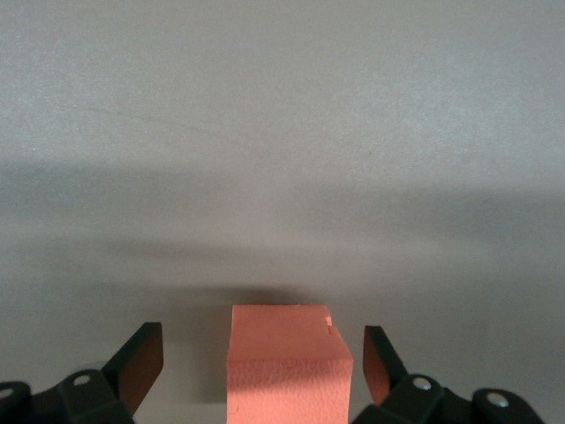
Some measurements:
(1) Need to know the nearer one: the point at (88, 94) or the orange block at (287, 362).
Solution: The orange block at (287, 362).
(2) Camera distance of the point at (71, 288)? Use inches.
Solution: 7.9 in.
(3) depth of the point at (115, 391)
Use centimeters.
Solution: 11.1 cm.
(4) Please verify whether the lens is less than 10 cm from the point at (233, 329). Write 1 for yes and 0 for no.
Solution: 0
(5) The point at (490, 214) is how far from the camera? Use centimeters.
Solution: 21.5 cm.
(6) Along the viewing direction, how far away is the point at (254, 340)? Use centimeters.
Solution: 17.0 cm.
